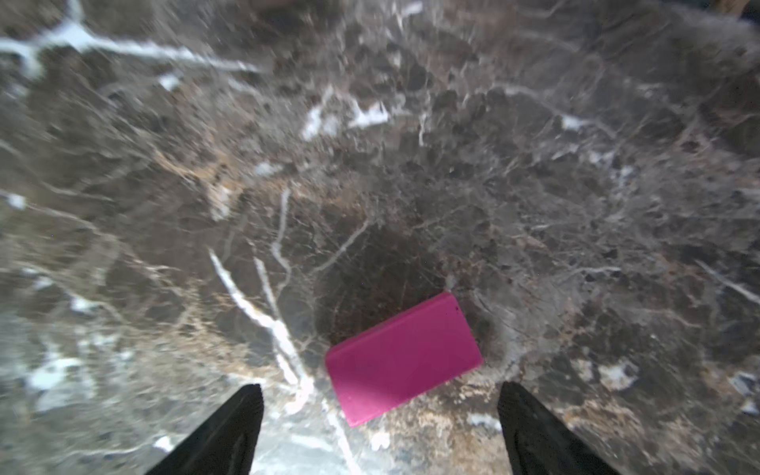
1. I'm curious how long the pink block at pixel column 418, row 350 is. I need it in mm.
60
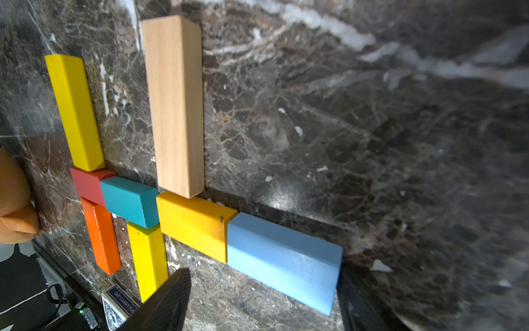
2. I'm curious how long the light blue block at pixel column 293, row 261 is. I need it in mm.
59
